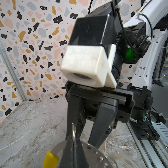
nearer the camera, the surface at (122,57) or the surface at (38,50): surface at (122,57)
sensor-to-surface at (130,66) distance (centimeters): 69.0
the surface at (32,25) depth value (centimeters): 59.1
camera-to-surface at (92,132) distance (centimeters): 11.0
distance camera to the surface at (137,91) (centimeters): 37.6
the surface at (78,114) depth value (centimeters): 12.4
